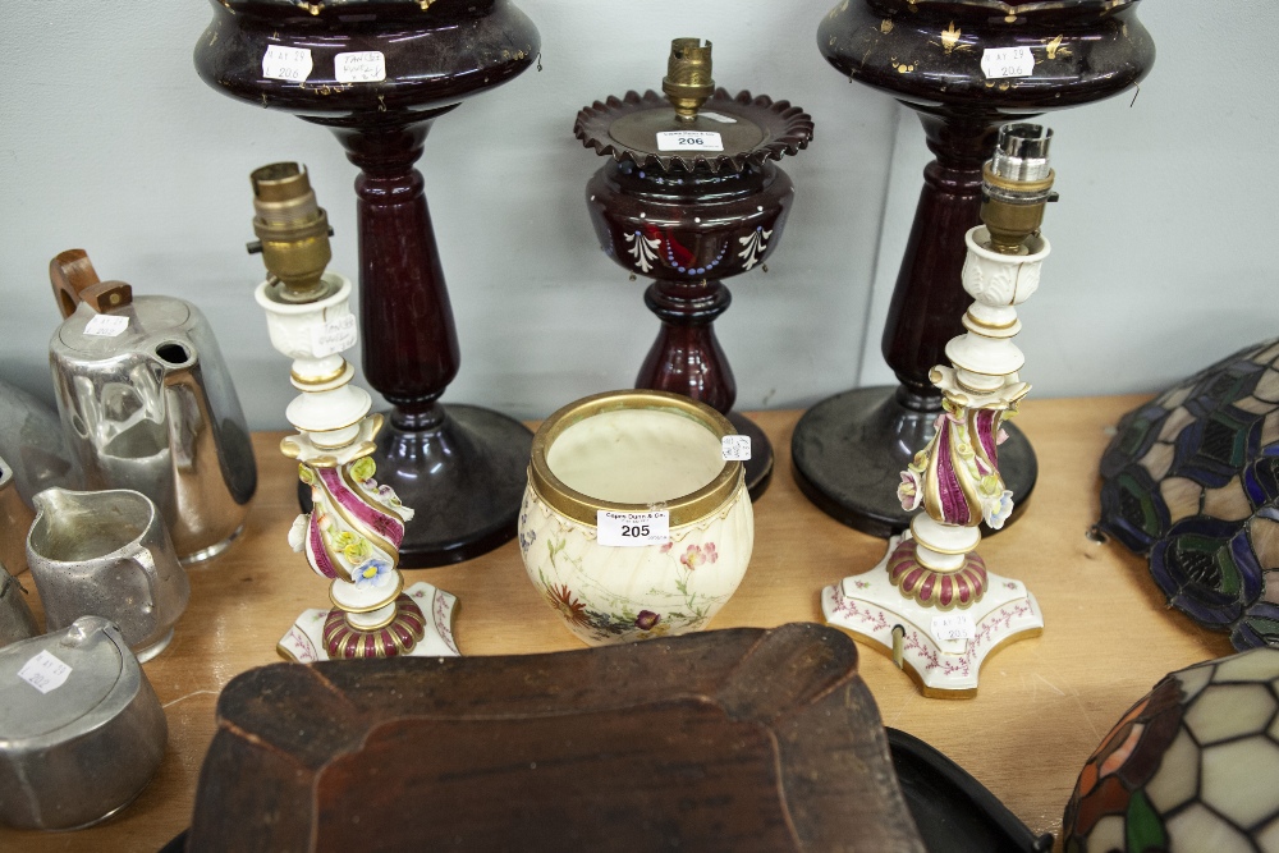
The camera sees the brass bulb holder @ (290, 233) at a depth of 61.8 cm.
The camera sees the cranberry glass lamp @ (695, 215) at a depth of 75.7 cm.
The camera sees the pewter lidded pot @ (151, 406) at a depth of 79.2 cm.
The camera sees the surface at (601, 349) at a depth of 96.9 cm.
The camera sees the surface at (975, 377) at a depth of 70.9 cm.
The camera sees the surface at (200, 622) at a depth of 81.5 cm.
